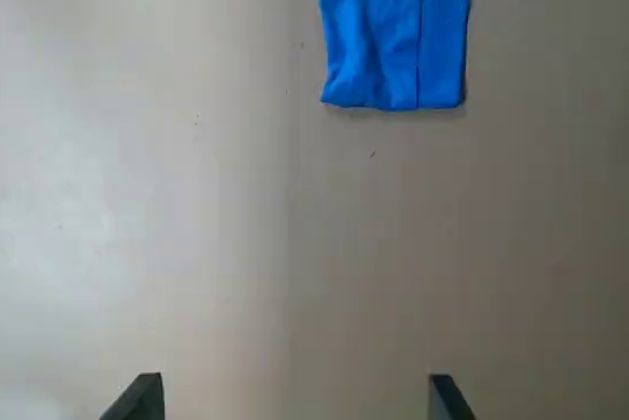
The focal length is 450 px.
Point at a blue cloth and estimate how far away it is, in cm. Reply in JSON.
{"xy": [395, 30], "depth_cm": 52.5}
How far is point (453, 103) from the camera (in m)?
0.541
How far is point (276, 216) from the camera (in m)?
0.592
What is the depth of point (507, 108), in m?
0.552
